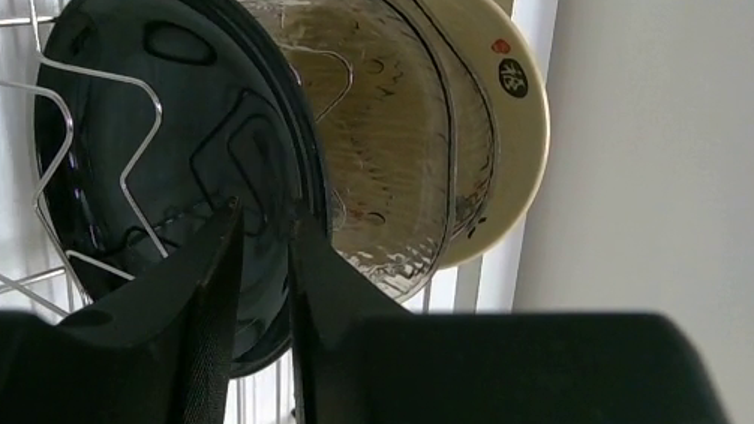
Of the black plate at x=150, y=23 and the tan-yellow plate at x=477, y=27, the manipulator's fingertips sit nearer to the black plate.
